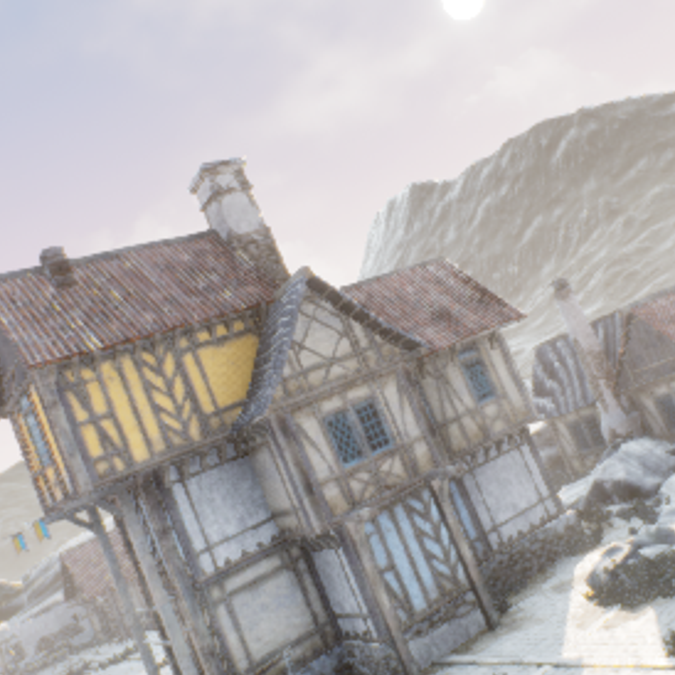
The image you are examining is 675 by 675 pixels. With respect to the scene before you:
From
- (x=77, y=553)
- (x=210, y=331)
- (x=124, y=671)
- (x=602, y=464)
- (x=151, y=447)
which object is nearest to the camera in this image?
(x=151, y=447)

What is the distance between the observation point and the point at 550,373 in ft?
114

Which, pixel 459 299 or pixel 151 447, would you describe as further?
pixel 459 299

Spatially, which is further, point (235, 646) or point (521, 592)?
point (521, 592)

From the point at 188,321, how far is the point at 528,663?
11.2 meters

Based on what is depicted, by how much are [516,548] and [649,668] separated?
29.4 ft

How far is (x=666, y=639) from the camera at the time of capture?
47.6ft

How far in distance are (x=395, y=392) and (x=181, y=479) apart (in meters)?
5.79

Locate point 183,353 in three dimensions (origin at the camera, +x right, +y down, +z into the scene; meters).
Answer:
(-3.84, 0.42, 20.15)

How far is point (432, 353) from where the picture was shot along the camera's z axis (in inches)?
879

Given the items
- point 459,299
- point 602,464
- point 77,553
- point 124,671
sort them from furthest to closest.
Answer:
point 77,553, point 124,671, point 602,464, point 459,299

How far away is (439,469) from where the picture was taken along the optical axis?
19.6 metres

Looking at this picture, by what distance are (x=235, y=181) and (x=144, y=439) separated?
8.89m

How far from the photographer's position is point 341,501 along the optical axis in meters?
19.0

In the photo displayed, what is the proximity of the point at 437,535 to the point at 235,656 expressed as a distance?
5.67m

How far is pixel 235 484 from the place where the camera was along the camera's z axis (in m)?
20.4

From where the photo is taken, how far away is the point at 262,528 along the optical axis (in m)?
20.4

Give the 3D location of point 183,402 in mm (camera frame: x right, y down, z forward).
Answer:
(-3753, 1625, 19710)

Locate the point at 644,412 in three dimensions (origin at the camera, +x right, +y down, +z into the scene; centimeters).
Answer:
(1180, 291, 2965)

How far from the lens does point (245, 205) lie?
2392 cm

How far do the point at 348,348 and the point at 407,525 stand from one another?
471 centimetres

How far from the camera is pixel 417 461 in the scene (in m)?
20.2

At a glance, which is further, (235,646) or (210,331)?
(210,331)
